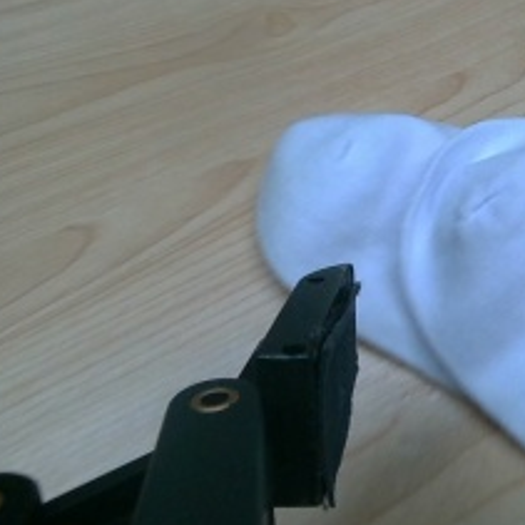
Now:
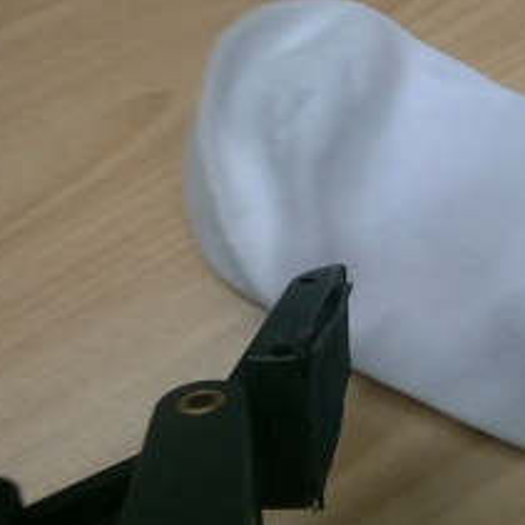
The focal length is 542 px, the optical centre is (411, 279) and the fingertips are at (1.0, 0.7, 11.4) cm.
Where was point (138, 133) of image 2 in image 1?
[224, 195]
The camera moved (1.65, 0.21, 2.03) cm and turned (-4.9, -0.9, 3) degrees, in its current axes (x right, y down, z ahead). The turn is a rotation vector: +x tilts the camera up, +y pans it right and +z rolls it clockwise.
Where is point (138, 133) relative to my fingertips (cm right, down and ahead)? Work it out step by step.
Match in image 1: (224, 195)
Lens distortion: small
Without the rotation = (224, 195) rotated by (4.9, 0.9, -3) degrees = (225, 157)
Parallax in x = 225 − 138 = 87 px
Pixels from centre = 225 − 411 = -186 px
Depth = (focal length × move right − pixels from centre × move ahead) ÷ parallax = (542 × 1.65 − (-186) × 2.03) ÷ 87 = (894.3 − (-377.58)) ÷ 87 = 1271.88 ÷ 87 = 14.6 cm
Right of the camera = (x − centre x) × depth ÷ focal length = (138 − 411) × 14.6 ÷ 542 = -7.4 cm
Down from the camera = (y − centre y) × depth ÷ focal length = (133 − 279) × 14.6 ÷ 542 = -3.9 cm
Offset = (right, down, depth) − fingertips = (-7.4, -3.9, 14.6) − (1.0, 0.7, 11.4) = (-8.4, -4.6, 3.2) cm
Would the fingertips close on that exact spot? no
